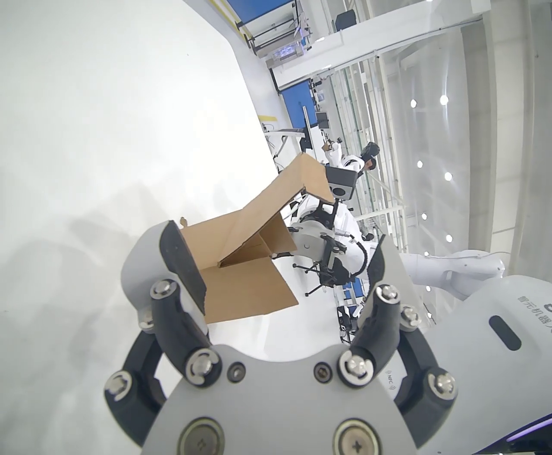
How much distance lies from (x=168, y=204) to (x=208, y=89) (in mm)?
291

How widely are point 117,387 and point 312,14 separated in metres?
6.755

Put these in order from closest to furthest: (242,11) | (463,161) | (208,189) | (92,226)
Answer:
(92,226) < (208,189) < (242,11) < (463,161)

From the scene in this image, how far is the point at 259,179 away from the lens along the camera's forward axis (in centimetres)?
54.4

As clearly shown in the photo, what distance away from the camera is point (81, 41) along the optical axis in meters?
0.158

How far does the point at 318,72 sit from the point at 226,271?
18.867 feet

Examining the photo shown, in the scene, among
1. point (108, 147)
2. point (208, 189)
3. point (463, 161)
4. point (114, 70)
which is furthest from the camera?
point (463, 161)

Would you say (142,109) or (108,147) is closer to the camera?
(108,147)

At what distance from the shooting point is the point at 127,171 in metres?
0.180

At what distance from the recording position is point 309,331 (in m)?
2.883

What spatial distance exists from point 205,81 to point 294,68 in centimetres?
536.4

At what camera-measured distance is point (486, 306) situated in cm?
36.5

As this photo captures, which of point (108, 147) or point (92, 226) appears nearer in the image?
point (92, 226)

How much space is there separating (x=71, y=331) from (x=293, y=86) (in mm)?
5841

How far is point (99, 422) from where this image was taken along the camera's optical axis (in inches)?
4.35

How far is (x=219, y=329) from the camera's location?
0.792 ft

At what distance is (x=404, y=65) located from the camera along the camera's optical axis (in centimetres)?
489.9

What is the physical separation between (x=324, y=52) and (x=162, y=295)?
5.757 metres

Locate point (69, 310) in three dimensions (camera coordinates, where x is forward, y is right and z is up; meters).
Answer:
(0.116, -0.128, -0.050)

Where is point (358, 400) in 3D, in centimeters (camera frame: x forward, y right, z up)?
(5.2, 2.0, -4.6)

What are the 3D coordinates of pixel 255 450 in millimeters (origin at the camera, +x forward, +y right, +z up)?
(44, -6, -51)

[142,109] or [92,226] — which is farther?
[142,109]

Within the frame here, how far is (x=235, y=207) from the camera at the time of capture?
1.208ft
